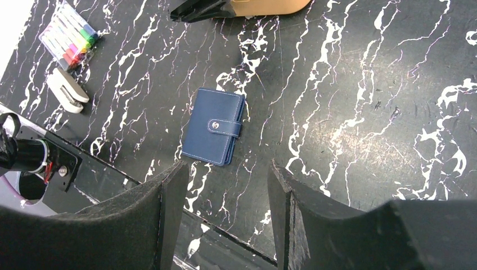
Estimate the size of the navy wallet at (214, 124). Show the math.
Real size ≈ 10.3 cm
Endpoints: (205, 161), (223, 91)
Apparent size = √((223 - 205)² + (161 - 91)²) = 72 px
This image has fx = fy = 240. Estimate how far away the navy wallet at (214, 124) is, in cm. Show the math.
Depth = focal length · real size / apparent size = 240 · 10.3 / 72 = 34.3 cm
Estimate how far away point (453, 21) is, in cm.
28.6
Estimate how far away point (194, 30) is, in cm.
41.2
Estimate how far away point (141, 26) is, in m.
0.455
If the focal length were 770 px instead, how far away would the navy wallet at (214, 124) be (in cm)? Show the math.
Depth = focal length · real size / apparent size = 770 · 10.3 / 72 = 110.2 cm
